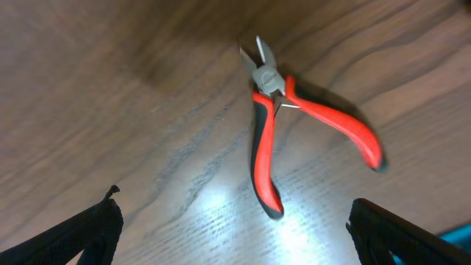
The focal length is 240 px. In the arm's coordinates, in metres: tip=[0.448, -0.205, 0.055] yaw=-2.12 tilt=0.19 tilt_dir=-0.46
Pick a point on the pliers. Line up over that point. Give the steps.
Pliers: at (274, 85)
Where the gripper would land: (235, 162)
Gap right in the picture ≈ 0.021 m
Gap up in the picture ≈ 0.050 m
Picture right, in the arm's axes = (cos(yaw), sin(yaw)) = (cos(-2.12), sin(-2.12)) = (-0.522, -0.853)
Picture up, in the arm's axes = (-sin(yaw), cos(yaw)) = (0.853, -0.522)
Move = gap right × picture right + gap up × picture up = 0.021 × (-0.522, -0.853) + 0.050 × (0.853, -0.522) = (0.032, -0.044) m
New position = tip + move = (0.448, -0.205) + (0.032, -0.044) = (0.480, -0.249) m
Distance to move = √(0.032² + (-0.044)²) = 0.054 m
Lined up before moving (within 0.02 m)? 0.054 ≥ 0.02, so no
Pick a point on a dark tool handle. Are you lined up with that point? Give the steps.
Dark tool handle: at (263, 133)
Where the gripper would land: (235, 162)
Gap right in the picture ≈ 0.016 m
Gap up in the picture ≈ 0.023 m
Picture right, in the arm's axes = (cos(yaw), sin(yaw)) = (cos(-2.12), sin(-2.12)) = (-0.522, -0.853)
Picture up, in the arm's axes = (-sin(yaw), cos(yaw)) = (0.853, -0.522)
Move = gap right × picture right + gap up × picture up = 0.016 × (-0.522, -0.853) + 0.023 × (0.853, -0.522) = (0.011, -0.026) m
New position = tip + move = (0.448, -0.205) + (0.011, -0.026) = (0.459, -0.231) m
Distance to move = √(0.011² + (-0.026)²) = 0.028 m
Lined up (within 0.02 m)? 0.028 ≥ 0.02, so no
